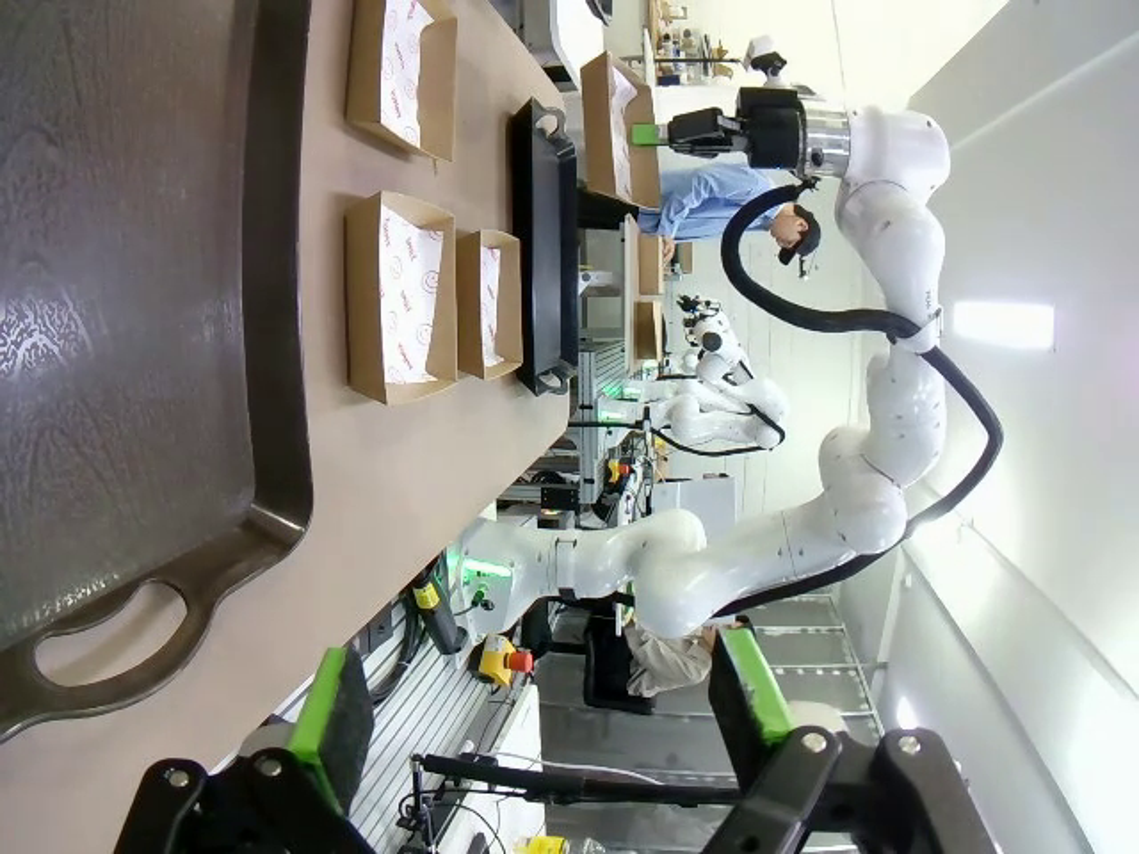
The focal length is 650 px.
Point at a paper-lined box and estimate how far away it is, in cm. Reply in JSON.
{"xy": [401, 351], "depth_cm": 50.0}
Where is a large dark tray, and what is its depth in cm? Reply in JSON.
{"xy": [543, 159], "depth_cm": 83.6}
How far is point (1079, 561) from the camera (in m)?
1.976
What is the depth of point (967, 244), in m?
3.071
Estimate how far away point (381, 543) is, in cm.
48.1
